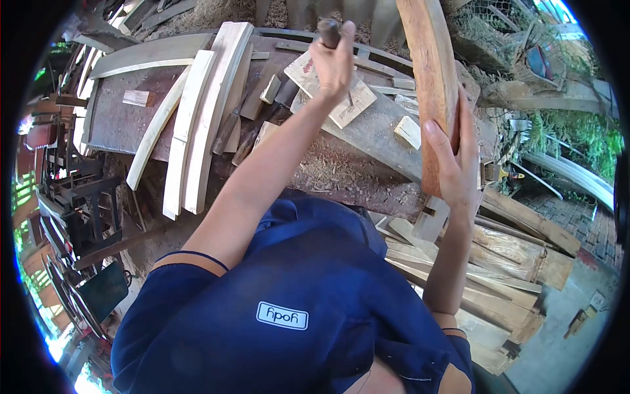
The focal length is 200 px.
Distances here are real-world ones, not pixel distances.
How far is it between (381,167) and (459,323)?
1121 mm

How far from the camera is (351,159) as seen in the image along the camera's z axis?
2.006 ft

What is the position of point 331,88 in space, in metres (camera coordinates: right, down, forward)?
(0.016, -0.159, 0.260)

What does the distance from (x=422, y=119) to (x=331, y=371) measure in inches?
10.26

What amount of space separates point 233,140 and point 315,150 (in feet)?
0.820

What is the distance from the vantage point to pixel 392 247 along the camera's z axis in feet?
4.015

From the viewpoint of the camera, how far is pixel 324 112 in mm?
273

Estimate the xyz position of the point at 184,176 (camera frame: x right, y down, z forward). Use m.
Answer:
(-0.435, -0.070, 0.535)

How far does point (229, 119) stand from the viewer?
19.30 inches

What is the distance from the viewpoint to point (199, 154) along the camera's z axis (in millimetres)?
497

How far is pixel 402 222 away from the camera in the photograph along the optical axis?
132.7 centimetres

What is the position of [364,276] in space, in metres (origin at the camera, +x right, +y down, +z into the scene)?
(0.041, 0.074, 0.182)

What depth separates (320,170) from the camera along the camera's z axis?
614mm

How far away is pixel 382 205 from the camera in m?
0.662

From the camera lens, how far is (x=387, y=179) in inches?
25.09

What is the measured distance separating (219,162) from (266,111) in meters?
0.221

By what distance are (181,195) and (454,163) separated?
2.355ft
